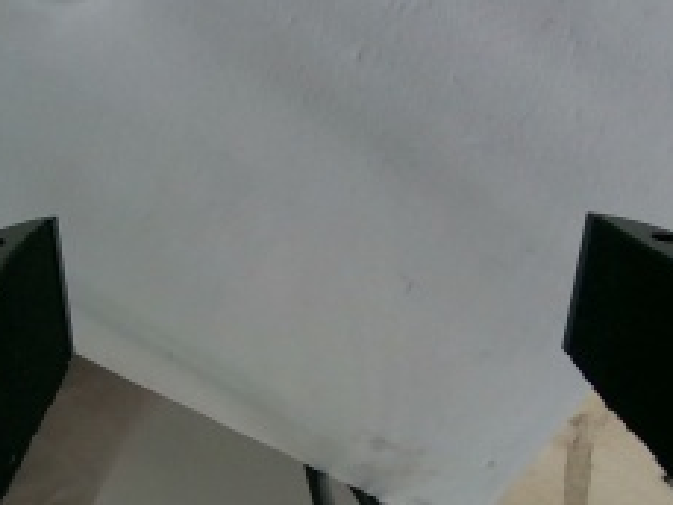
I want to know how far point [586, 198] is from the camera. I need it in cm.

It's 27.9 cm away.

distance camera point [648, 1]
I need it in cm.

Looks like 25.8 cm.

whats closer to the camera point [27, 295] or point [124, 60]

It's point [27, 295].

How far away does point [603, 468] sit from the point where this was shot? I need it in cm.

34.5 cm from the camera.

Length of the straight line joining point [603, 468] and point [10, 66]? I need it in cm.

Around 33.8 cm, point to point.

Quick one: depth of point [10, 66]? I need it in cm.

It's 23.2 cm away.

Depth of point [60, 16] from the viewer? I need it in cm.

It's roughly 22.9 cm from the lens.

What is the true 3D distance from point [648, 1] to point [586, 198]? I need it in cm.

7.8 cm

